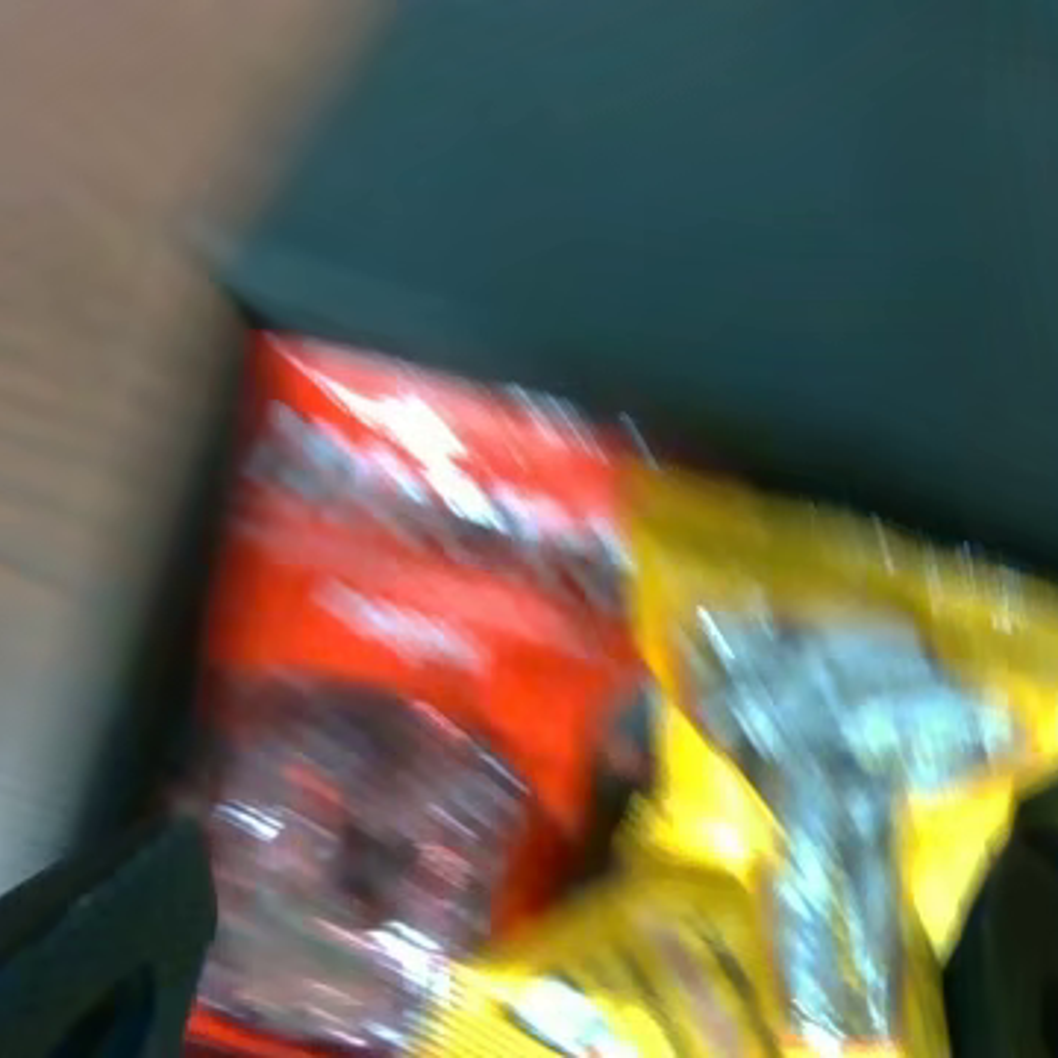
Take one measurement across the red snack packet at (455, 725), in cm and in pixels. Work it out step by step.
Physical span ≈ 8.4 cm
Edges: (210, 685), (596, 748)
Apparent span = sqrt((596 - 210)^2 + (748 - 685)^2) = 391 px
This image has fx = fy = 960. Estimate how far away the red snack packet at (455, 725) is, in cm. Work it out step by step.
Distance = focal length * physical span / apparent span = 960 * 8.4 / 391 = 20.6 cm
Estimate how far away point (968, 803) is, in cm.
19.1
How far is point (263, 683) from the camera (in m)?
0.203
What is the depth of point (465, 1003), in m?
0.191
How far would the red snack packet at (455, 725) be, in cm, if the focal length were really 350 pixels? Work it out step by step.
Distance = focal length * physical span / apparent span = 350 * 8.4 / 391 = 7.5 cm
